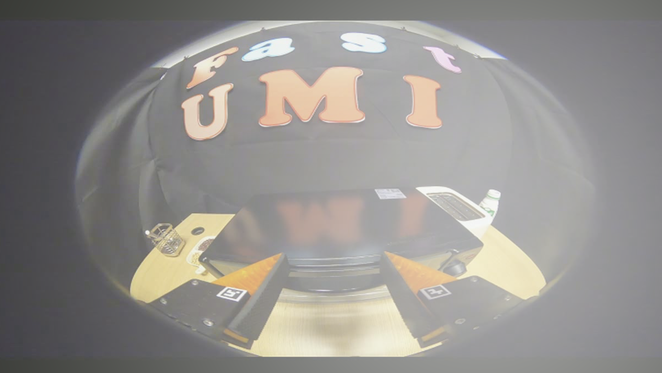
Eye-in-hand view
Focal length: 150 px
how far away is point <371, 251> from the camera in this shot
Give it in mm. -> Roughly 160 mm.
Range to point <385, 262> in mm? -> Roughly 124 mm.
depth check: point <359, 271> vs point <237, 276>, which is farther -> Point <359, 271>.
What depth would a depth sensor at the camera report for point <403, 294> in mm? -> Roughly 72 mm.
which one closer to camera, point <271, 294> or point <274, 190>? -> Point <271, 294>.
